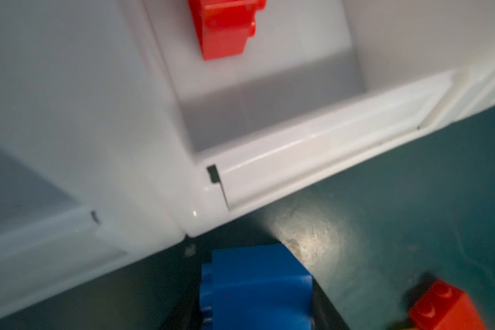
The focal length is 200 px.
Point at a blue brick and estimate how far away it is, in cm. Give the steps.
Location: (257, 283)
Edges: (200, 286), (312, 286)
Apparent size = 312 - 200 = 112 px
Real size ≈ 4.3 cm
Depth = focal length · real size / apparent size = 200 · 4.3 / 112 = 7.7 cm
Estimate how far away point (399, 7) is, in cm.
8.6
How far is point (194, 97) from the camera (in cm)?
9.2
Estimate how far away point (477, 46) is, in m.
0.072
